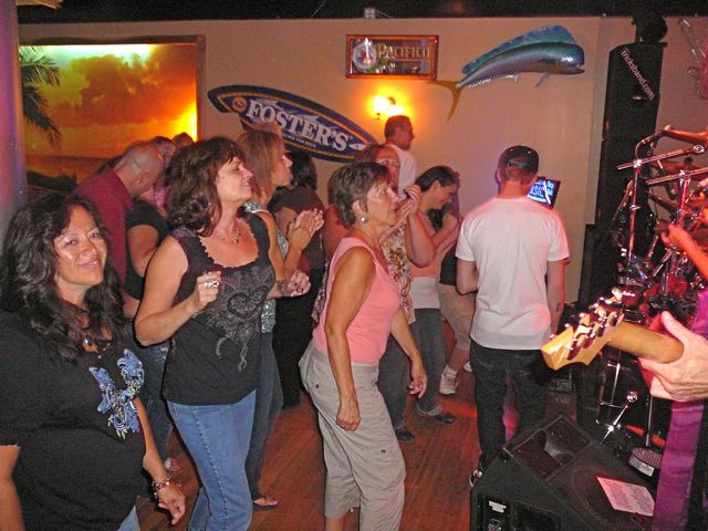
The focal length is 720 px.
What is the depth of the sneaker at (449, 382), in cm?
516.1
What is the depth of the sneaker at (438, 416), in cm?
458.9
